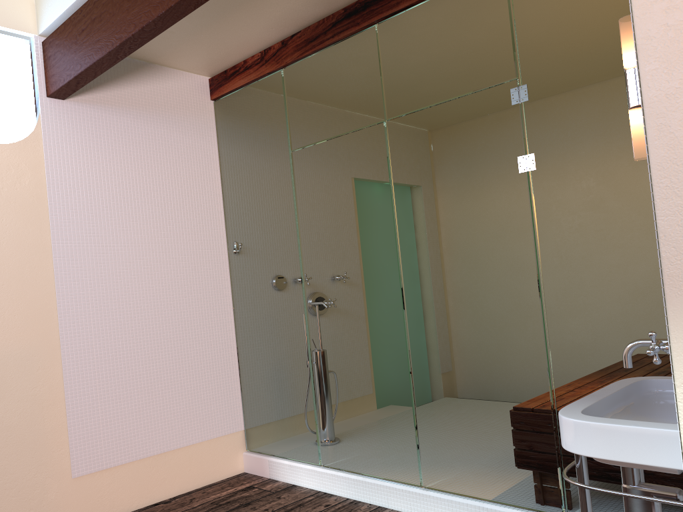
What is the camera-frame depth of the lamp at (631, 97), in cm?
135.1
